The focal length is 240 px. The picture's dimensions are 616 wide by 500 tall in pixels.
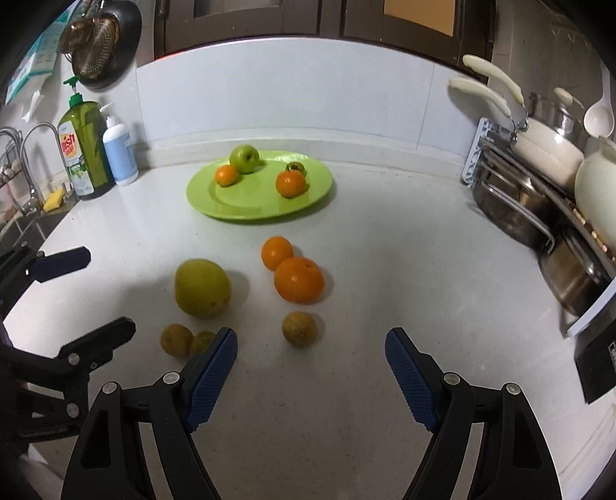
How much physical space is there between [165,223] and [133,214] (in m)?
0.09

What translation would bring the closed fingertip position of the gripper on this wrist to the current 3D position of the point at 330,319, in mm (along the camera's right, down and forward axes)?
(16, 12, 71)

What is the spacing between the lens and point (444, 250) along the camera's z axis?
274 millimetres

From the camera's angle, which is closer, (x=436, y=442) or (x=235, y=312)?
(x=436, y=442)

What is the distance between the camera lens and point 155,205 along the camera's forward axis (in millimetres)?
315

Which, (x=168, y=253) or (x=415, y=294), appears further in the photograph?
(x=168, y=253)

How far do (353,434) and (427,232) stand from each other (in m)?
0.27

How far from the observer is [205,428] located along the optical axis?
0.13m

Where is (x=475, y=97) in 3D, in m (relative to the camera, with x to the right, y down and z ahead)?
(0.340, -0.346, 0.306)

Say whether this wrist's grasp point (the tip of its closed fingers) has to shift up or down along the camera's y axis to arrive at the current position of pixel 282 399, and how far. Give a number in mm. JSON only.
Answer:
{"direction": "down", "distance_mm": 61}

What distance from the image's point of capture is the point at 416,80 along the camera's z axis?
312 mm

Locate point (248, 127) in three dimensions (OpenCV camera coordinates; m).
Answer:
(-0.123, -0.269, 0.398)

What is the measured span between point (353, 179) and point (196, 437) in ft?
1.36

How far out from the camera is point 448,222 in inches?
12.72

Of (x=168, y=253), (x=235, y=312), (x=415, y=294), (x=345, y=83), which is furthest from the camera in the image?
(x=345, y=83)

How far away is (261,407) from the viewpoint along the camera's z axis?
0.14 m

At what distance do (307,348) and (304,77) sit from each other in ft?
1.40

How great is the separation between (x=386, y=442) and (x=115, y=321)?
194 mm

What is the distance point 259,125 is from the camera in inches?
15.63

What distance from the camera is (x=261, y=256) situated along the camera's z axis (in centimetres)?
22.7

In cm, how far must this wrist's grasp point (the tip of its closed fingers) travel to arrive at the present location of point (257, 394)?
7.5

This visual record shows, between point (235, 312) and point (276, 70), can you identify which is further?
point (276, 70)

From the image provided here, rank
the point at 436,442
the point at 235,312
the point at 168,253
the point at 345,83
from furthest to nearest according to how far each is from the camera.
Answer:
1. the point at 345,83
2. the point at 168,253
3. the point at 235,312
4. the point at 436,442

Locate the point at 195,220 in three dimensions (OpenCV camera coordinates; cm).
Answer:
(-15.5, -5.9, 28.7)

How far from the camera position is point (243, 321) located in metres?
0.19

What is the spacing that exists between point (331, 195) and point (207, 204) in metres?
0.18

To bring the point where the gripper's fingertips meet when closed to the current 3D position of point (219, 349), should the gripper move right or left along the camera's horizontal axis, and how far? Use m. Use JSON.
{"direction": "left", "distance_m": 0.042}
